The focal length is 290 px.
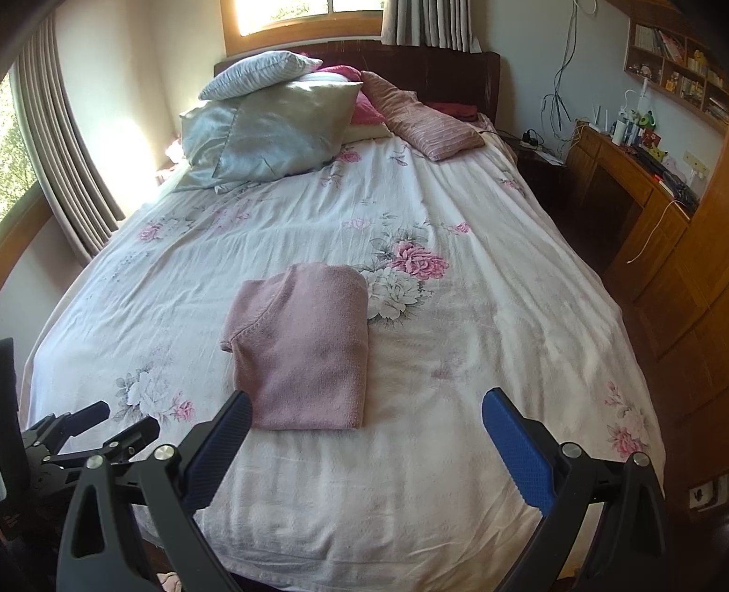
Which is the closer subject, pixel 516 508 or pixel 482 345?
pixel 516 508

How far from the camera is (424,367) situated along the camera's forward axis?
458 millimetres

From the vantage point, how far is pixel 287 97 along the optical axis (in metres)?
0.849

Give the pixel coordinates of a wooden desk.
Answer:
(638, 187)

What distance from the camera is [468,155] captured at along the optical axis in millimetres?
1023

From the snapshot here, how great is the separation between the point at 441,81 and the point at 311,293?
1.617 m

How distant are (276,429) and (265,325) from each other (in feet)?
0.574

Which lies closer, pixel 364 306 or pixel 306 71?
pixel 364 306

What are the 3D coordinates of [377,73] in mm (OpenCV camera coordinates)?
(71, -1309, 1315)

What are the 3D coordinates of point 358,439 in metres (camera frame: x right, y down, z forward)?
(-0.009, 0.211, 0.388)

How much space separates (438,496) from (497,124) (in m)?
2.086

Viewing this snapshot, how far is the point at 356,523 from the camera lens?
30.7cm

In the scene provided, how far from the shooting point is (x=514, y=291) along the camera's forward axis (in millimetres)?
549

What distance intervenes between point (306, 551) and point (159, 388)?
0.402m

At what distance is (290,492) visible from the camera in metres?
0.336

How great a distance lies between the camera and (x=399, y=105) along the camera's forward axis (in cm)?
114.4

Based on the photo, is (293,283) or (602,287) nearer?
(293,283)

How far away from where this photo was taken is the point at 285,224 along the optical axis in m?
0.730
